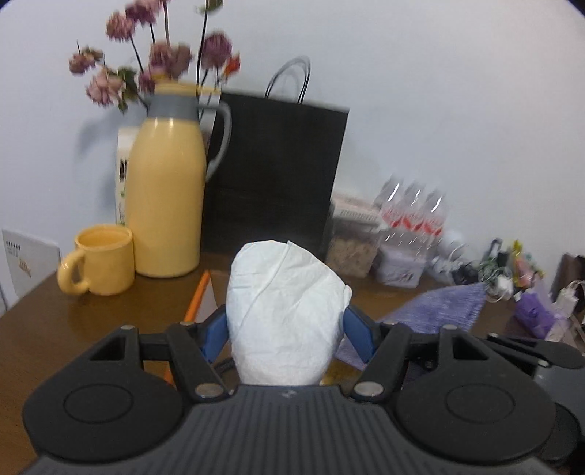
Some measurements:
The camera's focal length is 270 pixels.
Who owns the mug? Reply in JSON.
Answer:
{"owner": null, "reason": "can't tell from the photo"}
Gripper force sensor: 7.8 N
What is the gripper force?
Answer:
The gripper force is 7.8 N.
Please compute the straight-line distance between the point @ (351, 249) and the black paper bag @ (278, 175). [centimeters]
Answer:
Approximately 20.4 cm.
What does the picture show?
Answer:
A black gripper in front of a brown table with a crumpled white item, a yellow jug and mug, a black bag, flowers and clear bottles.
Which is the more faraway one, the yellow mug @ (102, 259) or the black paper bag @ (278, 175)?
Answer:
The black paper bag, by depth.
